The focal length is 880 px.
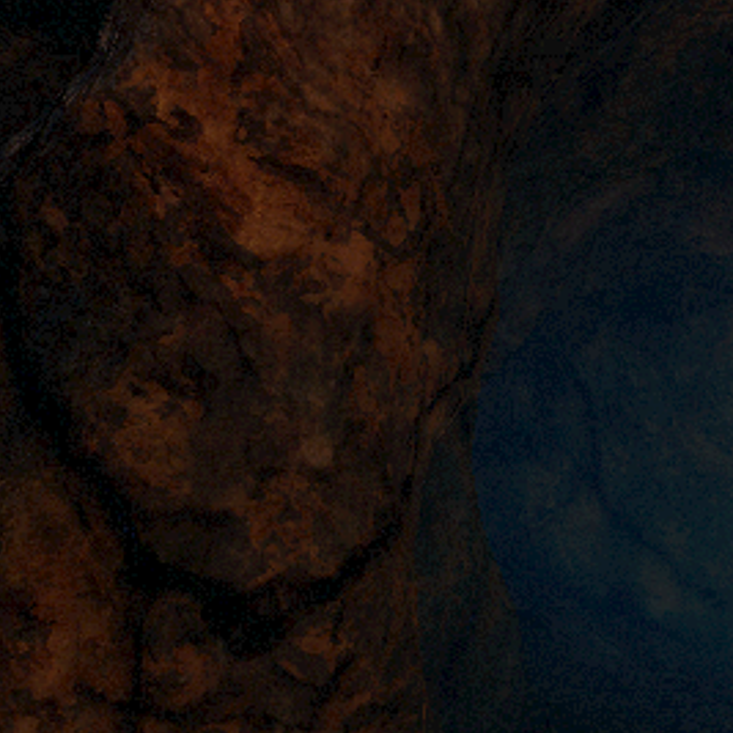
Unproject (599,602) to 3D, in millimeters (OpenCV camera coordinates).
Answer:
(2821, 2718, 10703)

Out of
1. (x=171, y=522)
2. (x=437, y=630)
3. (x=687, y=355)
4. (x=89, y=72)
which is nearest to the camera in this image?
(x=171, y=522)

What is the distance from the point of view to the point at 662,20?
5.37 m

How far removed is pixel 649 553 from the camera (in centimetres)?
1080

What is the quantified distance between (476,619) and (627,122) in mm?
3515

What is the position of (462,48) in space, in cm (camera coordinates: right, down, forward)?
(31, -104, 270)

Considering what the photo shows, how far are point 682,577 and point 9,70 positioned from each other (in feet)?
30.8

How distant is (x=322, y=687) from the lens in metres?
2.51

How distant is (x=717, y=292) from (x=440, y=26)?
8.07 meters

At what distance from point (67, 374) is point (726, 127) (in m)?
5.62

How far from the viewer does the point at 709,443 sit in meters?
10.8

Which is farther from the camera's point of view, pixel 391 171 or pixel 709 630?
pixel 709 630

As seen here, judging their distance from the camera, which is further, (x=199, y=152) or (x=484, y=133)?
(x=484, y=133)

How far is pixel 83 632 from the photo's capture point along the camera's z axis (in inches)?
89.8

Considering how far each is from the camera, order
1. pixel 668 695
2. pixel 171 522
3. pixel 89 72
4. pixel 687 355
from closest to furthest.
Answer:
1. pixel 171 522
2. pixel 89 72
3. pixel 668 695
4. pixel 687 355

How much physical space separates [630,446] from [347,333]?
888cm

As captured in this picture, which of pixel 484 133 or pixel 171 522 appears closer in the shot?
pixel 171 522

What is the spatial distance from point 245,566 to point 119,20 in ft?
5.98

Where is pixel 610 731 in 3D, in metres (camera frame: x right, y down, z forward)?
(1.61, 2.30, 5.94)

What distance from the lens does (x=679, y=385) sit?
1047cm

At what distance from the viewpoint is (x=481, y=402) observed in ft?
35.8

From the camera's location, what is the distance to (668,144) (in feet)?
20.8

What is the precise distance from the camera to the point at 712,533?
10707mm
